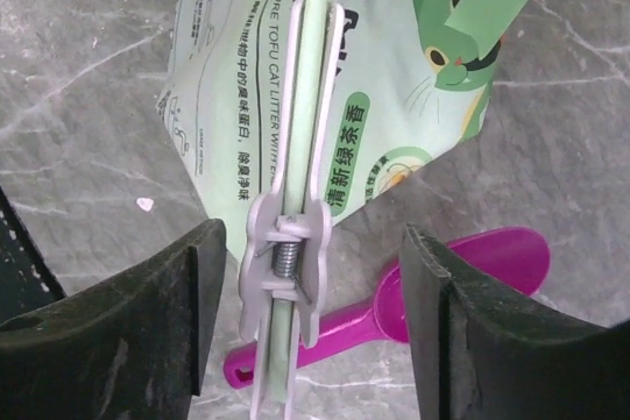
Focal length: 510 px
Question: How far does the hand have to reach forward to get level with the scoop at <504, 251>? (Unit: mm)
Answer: 89 mm

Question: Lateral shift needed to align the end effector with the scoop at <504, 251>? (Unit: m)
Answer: 0.116 m to the right

